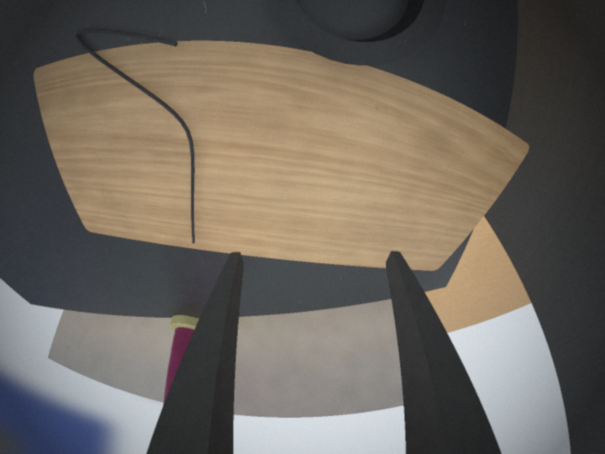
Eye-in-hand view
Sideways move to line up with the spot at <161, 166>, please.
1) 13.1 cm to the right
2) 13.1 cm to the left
2
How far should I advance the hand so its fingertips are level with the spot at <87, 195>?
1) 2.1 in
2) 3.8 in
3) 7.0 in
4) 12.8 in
2
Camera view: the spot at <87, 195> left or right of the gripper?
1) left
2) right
1
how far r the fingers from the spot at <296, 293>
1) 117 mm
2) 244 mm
2
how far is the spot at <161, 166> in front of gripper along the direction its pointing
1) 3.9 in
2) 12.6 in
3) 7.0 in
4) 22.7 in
1
